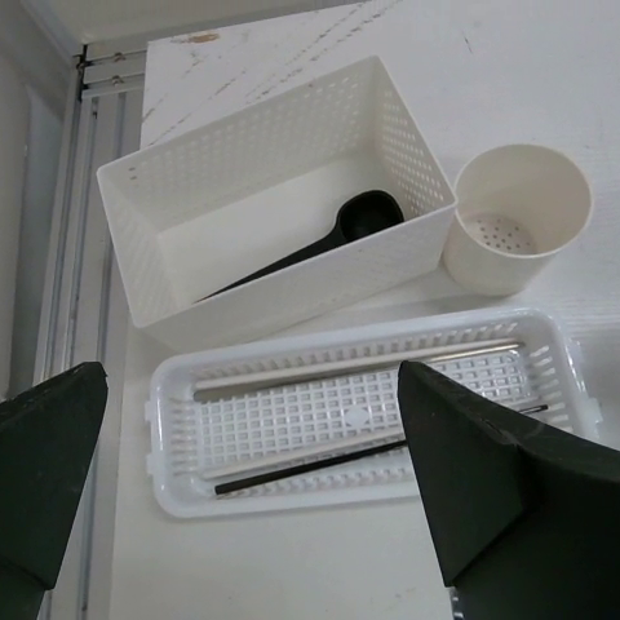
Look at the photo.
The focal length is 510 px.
What's the approach distance from the fingertips to the dark spoon? -> 21.3 centimeters forward.
Find the distance between the dark chopstick near <296, 470> and the camera. -> I'd estimate 34.5 centimeters.
What lateral offset do the fingertips have to make up to be aligned with the dark spoon? -> For the dark spoon: 8.3 centimeters right.
Check the distance from my fingertips to the cup. -> That's about 28.6 centimeters.
